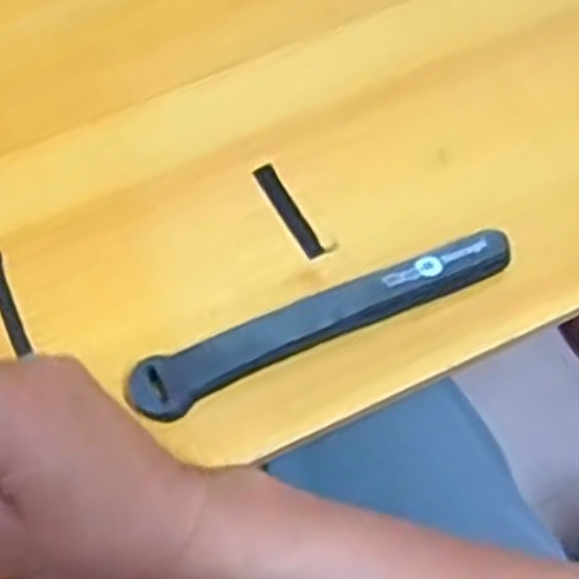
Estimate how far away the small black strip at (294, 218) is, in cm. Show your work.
Endpoints: (259, 166), (319, 258)
True span ≈ 5.9 cm
Apparent span = √((319 − 259)² + (258 − 166)²) = 110 px
Focal length ≈ 950 px
Distance from the camera = focal length × true span / apparent span = 950 × 5.9 / 110 = 51.0 cm
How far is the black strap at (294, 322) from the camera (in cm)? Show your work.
Endpoints: (129, 403), (510, 253)
True span ≈ 20.0 cm
Apparent span = √((510 − 129)² + (403 − 253)²) = 409 px
Distance from the camera = focal length × true span / apparent span = 950 × 20.0 / 409 = 46.5 cm
